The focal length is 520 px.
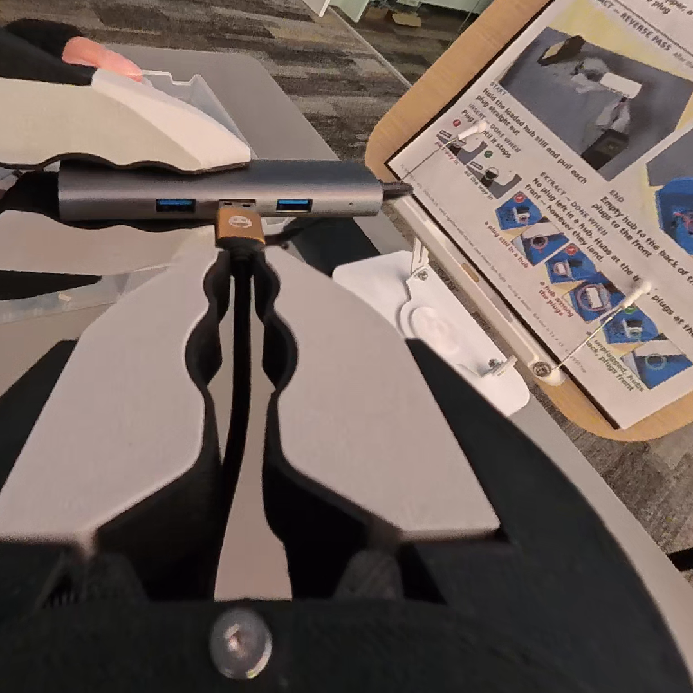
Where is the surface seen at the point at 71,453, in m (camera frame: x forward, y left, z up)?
(0.070, 0.040, -0.015)

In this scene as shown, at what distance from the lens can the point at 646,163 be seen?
409mm

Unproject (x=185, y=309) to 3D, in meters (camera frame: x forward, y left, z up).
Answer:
(0.099, 0.033, 0.008)

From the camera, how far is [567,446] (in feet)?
2.08

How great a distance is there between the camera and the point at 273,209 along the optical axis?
17.1 centimetres

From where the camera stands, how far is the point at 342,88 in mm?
2614

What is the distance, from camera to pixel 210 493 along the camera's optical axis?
73mm

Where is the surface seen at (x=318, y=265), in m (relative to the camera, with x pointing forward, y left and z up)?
(0.589, 0.037, 0.096)

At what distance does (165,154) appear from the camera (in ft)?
0.49

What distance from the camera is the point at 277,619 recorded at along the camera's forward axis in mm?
56

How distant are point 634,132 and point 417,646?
44.8 centimetres

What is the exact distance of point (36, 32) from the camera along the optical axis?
139 millimetres

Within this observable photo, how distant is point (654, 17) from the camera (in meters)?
0.40
